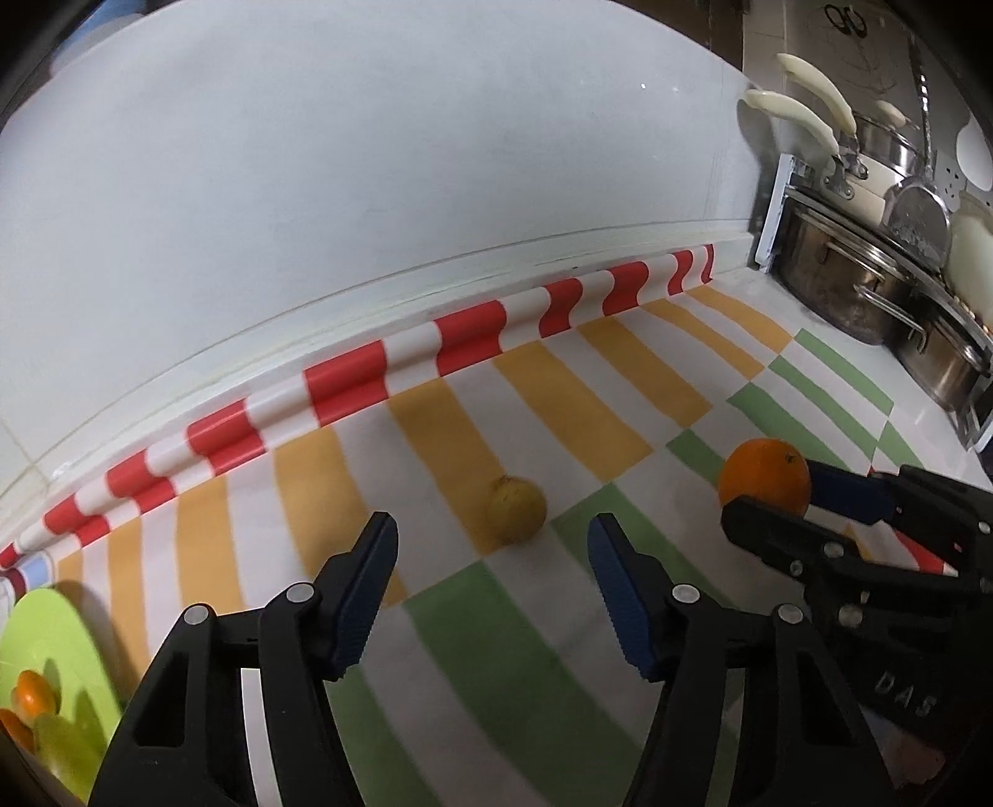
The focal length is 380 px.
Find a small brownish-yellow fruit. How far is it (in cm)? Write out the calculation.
Position in the image: (519, 508)
Edge pixels: (489, 503), (544, 520)
Apparent size = sqrt((544 - 489)^2 + (520 - 503)^2) = 58 px
Real size ≈ 2.3 cm
Distance from the camera = focal length * real size / apparent size = 380 * 2.3 / 58 = 15.1 cm
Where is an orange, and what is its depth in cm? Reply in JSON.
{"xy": [763, 469], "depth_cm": 11.3}
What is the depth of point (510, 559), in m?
0.150
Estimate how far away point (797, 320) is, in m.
0.308
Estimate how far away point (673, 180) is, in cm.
25.7
